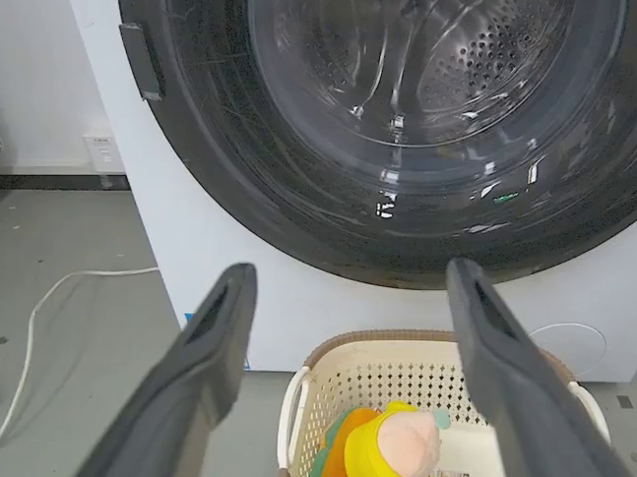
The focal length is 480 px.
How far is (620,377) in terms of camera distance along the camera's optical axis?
1.987 feet

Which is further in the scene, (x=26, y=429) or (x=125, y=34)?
(x=26, y=429)

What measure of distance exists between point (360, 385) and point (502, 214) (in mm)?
288

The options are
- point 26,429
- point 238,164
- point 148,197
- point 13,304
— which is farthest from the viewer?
point 13,304

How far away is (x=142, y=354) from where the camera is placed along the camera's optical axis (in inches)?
30.96

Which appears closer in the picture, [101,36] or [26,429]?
[101,36]

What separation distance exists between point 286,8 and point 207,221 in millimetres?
236

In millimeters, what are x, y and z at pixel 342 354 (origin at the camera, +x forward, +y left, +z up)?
(563, -26, -138)

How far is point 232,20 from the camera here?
421 mm

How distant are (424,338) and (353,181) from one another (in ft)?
0.69

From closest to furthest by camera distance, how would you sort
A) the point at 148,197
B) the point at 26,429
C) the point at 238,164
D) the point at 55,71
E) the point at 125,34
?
the point at 125,34, the point at 238,164, the point at 148,197, the point at 26,429, the point at 55,71

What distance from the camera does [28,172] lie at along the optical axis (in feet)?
4.11

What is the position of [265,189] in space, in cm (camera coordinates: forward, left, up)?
(46.7, 5.2, 4.6)

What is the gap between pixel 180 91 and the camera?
1.404 feet

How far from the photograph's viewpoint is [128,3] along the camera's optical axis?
38.8cm

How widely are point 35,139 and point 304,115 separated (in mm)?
978

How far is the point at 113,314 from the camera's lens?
0.88m

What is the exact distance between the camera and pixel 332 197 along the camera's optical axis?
47.8 centimetres

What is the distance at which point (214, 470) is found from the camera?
24.06 inches

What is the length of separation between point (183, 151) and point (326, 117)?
0.464 ft

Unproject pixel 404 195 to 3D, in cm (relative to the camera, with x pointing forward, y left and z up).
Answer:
(48.8, -8.6, 4.4)

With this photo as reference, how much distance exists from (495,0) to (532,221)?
0.20 metres

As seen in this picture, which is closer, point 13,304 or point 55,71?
point 13,304
